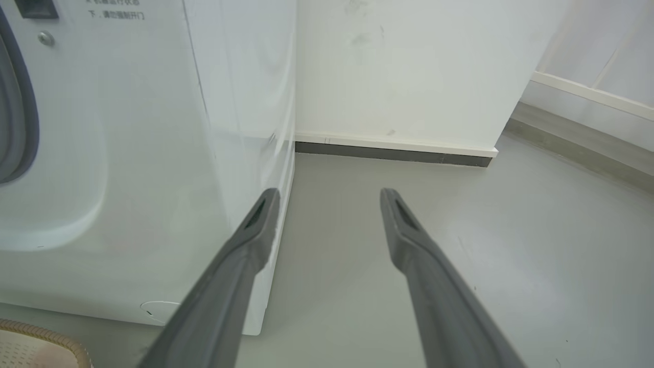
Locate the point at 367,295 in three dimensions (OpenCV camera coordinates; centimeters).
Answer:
(8.5, 22.9, 50.7)

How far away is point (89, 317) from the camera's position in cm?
42.0

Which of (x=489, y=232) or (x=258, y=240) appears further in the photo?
(x=489, y=232)

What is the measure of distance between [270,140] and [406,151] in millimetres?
595

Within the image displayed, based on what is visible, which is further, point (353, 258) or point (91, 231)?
point (353, 258)

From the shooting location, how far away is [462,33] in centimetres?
62.7

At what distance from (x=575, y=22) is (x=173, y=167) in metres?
1.475

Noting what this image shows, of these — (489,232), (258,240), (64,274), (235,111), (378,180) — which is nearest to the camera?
(258,240)

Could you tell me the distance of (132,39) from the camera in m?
0.129

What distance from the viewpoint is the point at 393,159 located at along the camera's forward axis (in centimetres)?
87.3

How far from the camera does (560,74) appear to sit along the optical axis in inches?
40.94

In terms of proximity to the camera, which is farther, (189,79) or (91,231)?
(91,231)

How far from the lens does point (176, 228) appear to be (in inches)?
9.08

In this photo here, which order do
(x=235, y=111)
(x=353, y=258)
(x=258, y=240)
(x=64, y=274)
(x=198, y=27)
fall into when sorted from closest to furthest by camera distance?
(x=258, y=240) < (x=198, y=27) < (x=235, y=111) < (x=64, y=274) < (x=353, y=258)

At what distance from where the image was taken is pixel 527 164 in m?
0.910

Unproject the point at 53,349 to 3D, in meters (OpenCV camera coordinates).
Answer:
(-0.336, 0.208, 0.285)

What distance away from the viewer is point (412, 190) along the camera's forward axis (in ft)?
2.508

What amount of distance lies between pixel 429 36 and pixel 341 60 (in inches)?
9.21

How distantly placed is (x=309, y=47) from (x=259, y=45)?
0.456 m

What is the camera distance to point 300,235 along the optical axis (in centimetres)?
61.3

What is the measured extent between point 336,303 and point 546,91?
1355mm

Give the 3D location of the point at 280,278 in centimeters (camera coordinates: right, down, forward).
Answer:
(-9.4, 20.1, 52.4)

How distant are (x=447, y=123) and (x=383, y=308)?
586 millimetres
